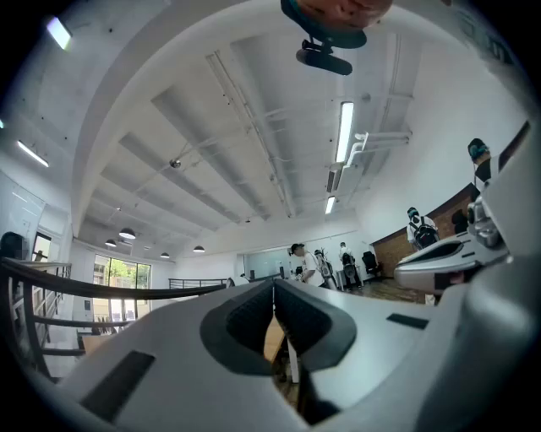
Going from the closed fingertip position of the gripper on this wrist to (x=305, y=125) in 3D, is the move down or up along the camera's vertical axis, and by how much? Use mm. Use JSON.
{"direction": "up", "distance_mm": 1768}

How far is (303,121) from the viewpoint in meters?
2.008

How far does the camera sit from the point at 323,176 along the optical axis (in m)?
3.483

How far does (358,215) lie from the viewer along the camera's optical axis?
15.954 ft

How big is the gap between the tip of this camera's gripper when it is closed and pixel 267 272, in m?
6.047

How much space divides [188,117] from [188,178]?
1.875 m

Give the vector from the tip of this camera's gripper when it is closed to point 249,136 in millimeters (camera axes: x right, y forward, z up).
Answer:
(-400, 2079, 1574)

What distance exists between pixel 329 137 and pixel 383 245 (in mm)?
4220

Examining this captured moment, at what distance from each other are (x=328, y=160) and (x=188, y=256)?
23.983ft

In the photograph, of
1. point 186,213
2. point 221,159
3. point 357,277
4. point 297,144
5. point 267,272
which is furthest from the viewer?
point 267,272

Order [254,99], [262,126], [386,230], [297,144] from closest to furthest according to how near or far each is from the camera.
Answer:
1. [254,99]
2. [262,126]
3. [297,144]
4. [386,230]

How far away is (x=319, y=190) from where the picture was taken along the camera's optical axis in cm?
409.3

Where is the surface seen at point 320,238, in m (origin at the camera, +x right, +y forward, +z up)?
(2.162, 5.202, -0.983)

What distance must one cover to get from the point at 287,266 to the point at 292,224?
190.2cm

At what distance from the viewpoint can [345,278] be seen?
4.217 metres

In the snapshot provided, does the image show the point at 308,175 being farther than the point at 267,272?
No

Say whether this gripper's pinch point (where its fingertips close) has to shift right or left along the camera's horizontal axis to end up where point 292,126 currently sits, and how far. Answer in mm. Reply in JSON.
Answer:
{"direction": "right", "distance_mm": 402}

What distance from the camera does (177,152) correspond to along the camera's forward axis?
240.1 centimetres

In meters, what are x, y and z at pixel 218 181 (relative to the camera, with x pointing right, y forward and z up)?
(-1.537, 3.565, 1.005)

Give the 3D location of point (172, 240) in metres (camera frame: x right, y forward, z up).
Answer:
(-5.282, 5.871, -1.336)

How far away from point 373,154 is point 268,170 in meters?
2.717

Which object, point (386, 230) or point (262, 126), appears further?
point (386, 230)

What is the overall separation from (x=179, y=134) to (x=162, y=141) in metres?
0.484

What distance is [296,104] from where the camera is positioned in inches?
67.26

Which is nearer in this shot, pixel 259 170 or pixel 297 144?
pixel 297 144

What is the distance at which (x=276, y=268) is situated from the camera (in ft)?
18.213

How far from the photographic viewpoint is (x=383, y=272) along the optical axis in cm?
369.8
